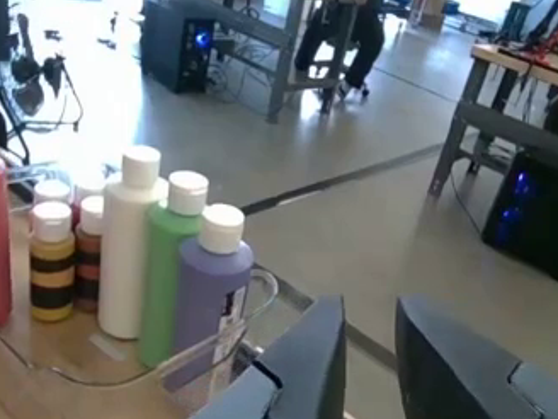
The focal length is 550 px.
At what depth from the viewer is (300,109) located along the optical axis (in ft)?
12.258

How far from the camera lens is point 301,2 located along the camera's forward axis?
10.533ft

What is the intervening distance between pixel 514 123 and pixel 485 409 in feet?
9.124

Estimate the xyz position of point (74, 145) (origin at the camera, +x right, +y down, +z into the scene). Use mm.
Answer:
(-921, -288, 2599)

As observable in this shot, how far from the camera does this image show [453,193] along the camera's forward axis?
3.091 m

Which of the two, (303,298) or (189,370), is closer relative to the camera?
(189,370)

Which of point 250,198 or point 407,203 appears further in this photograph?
point 407,203

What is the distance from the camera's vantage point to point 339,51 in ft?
11.786

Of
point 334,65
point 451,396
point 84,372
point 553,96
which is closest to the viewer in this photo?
point 451,396

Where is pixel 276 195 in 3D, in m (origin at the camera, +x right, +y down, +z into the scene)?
(-0.004, -0.067, 2.600)

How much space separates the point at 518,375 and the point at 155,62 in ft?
12.001

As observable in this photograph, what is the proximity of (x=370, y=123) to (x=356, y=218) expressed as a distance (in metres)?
1.414

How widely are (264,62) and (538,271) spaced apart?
2.090m

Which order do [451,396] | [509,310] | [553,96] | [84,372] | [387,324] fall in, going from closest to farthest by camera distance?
[451,396] → [84,372] → [387,324] → [509,310] → [553,96]

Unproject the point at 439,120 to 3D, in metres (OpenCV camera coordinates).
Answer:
(1.248, -0.690, 4.177)

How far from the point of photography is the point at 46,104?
2.587 metres

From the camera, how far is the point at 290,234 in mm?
2319

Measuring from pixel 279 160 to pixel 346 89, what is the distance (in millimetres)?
1437

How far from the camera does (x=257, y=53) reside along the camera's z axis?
361.3 centimetres

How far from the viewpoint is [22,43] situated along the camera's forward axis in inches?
95.58

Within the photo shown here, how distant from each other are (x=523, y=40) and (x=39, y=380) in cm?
307.2

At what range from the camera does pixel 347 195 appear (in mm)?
2766

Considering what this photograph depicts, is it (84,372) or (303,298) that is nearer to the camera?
(84,372)
